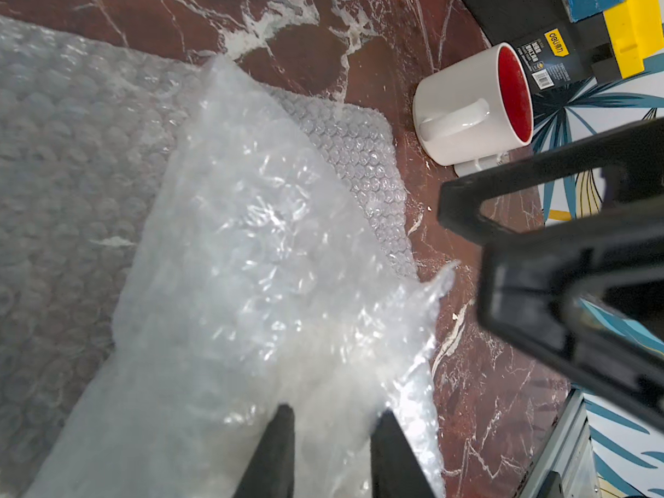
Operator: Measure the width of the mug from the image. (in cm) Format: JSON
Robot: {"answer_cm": 8.0}
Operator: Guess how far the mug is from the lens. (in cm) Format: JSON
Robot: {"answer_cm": 28.6}
